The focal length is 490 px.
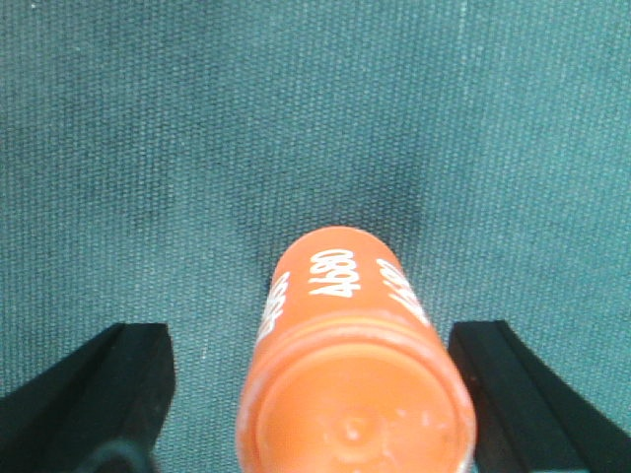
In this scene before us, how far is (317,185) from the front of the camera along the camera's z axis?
157 millimetres

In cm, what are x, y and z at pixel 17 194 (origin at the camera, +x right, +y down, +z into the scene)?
(-9.4, -0.7, 16.1)

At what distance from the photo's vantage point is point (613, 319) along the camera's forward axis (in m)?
0.164

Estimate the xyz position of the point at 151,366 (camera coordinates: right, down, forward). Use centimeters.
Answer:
(-2.9, 2.8, 9.2)

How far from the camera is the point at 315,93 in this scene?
0.495ft

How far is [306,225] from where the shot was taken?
16.0 centimetres

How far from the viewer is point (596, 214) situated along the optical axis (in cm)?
15.6

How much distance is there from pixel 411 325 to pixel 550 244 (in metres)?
0.090

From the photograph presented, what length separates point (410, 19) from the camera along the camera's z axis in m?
0.145

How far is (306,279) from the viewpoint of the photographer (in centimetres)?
11.5

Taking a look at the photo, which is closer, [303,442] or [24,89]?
[303,442]

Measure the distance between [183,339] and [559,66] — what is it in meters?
0.149

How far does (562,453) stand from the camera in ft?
0.222

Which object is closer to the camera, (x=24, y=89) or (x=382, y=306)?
(x=382, y=306)

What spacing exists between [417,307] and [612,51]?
103 mm

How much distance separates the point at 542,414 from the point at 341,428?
0.033m

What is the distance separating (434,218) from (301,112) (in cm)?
5.5

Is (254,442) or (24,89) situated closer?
(254,442)

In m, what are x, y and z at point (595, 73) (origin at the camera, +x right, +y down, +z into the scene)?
(0.087, -0.042, 0.147)

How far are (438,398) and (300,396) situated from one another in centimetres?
2.4

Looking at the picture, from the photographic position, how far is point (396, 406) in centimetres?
8.6
